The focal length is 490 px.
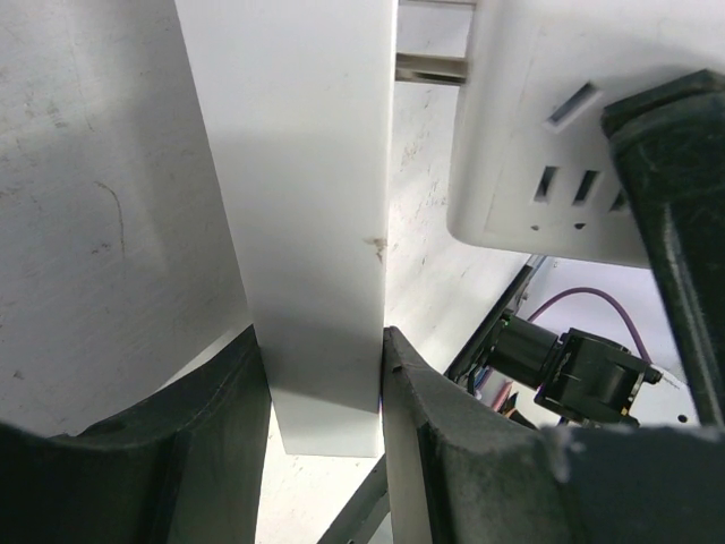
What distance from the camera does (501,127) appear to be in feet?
0.253

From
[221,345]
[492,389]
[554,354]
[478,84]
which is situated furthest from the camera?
[492,389]

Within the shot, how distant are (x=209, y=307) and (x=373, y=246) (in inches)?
2.55

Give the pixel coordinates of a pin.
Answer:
[432,68]

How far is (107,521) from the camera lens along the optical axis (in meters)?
0.051

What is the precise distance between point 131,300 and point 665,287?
11.0 cm

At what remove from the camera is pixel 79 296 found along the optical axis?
0.103m

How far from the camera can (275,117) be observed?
7.8 cm

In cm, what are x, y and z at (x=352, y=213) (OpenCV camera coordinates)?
(-0.2, -1.1, 9.2)

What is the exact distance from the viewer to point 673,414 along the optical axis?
0.419m

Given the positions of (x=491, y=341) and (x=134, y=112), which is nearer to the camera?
(x=134, y=112)

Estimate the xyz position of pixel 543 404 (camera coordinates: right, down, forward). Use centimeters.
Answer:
(17.4, 12.7, 47.8)

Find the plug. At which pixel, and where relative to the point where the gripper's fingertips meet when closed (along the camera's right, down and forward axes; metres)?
(296, 170), offset (0.000, -0.036, -0.063)

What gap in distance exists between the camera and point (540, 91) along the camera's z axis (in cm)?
7.2

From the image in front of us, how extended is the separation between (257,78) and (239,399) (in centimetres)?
6.0

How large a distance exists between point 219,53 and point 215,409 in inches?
2.21

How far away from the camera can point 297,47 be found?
0.231ft

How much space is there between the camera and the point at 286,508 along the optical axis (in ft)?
0.828

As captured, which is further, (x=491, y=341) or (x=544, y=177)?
(x=491, y=341)
